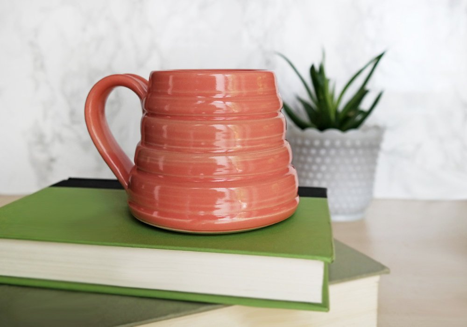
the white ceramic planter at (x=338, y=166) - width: 0.097 metres.
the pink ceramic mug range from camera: 0.409 metres.
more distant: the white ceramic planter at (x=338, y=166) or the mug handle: The white ceramic planter.
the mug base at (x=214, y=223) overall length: 0.093 metres.
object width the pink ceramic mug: 0.131 metres.
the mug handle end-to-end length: 0.073 metres.
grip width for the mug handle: 0.037 metres.
